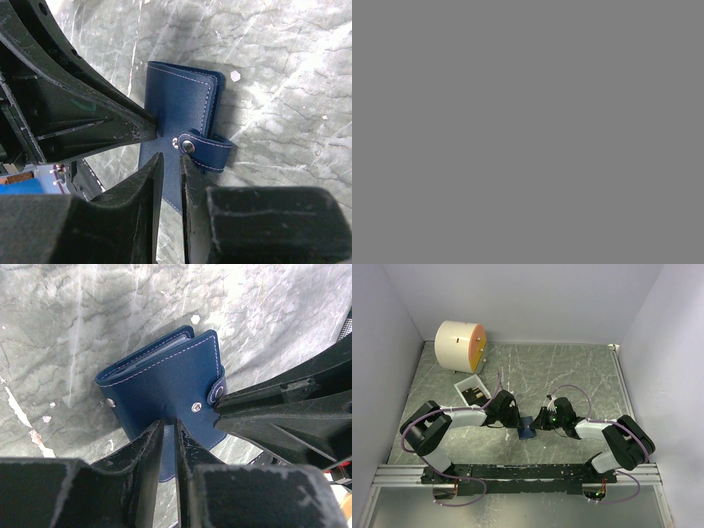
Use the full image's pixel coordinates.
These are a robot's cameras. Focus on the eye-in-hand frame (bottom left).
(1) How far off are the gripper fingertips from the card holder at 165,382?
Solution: About 3.3 centimeters
